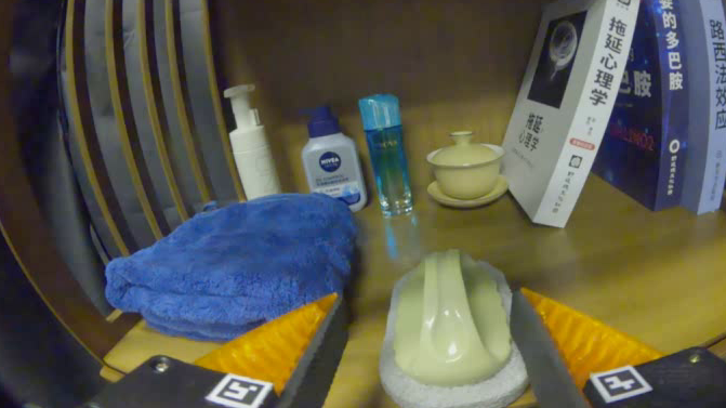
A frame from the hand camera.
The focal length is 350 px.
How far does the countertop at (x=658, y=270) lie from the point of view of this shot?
I'd estimate 18.1 centimeters.
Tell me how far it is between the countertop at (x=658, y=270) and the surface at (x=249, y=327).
Looks like 27.2 centimeters.
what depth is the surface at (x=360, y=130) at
43.4 centimeters, roughly.
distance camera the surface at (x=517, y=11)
Close to 34.1 centimeters.
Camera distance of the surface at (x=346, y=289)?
That's 26.4 centimeters.
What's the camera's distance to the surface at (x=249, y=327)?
19.2 centimeters or so.
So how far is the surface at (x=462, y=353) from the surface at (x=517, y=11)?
I'd say 42.5 centimeters.
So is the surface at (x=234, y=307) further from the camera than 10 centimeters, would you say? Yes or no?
yes
